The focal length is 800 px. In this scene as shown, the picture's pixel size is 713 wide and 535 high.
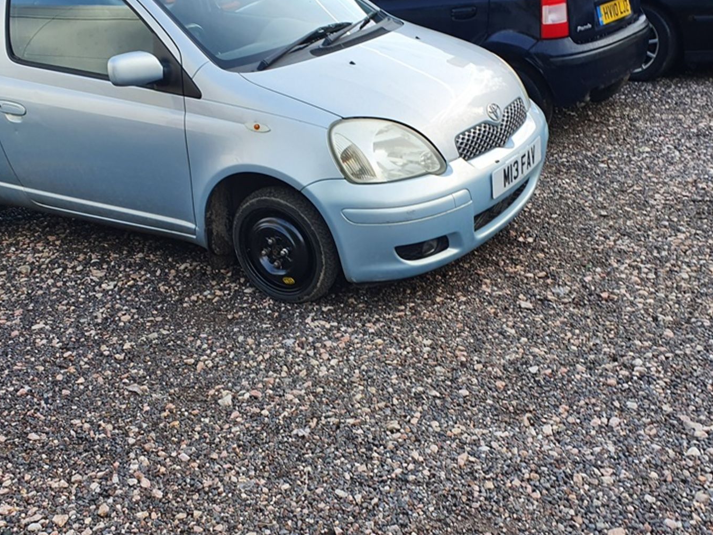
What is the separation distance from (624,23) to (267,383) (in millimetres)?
4033

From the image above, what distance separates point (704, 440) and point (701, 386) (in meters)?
0.34

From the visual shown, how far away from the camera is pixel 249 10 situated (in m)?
4.00

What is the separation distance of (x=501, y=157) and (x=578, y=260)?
2.38 ft

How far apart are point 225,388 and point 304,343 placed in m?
0.44

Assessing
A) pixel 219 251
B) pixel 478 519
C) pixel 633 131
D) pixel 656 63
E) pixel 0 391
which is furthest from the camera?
pixel 656 63

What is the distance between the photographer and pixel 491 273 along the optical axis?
4012 millimetres

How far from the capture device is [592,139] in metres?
5.91

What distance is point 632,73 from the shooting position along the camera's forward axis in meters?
6.86

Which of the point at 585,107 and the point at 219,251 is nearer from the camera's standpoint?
the point at 219,251

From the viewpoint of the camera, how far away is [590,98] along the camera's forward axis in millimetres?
6398

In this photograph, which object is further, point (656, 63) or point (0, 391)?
point (656, 63)

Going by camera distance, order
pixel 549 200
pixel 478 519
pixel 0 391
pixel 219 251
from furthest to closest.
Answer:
1. pixel 549 200
2. pixel 219 251
3. pixel 0 391
4. pixel 478 519

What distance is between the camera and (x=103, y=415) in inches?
122

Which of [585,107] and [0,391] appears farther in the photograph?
[585,107]

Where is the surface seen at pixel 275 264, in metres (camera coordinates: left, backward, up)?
(0.38, -3.78, 0.01)

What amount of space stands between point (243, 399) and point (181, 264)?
1319mm

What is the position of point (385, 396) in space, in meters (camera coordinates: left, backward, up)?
(-0.11, -3.14, -0.51)

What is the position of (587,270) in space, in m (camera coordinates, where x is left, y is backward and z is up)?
(-1.13, -4.01, -0.02)

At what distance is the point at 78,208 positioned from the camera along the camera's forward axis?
422 cm

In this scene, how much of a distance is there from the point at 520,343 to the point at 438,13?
2.99m

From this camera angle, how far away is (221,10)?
3900mm

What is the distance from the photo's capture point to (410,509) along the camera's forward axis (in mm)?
2594
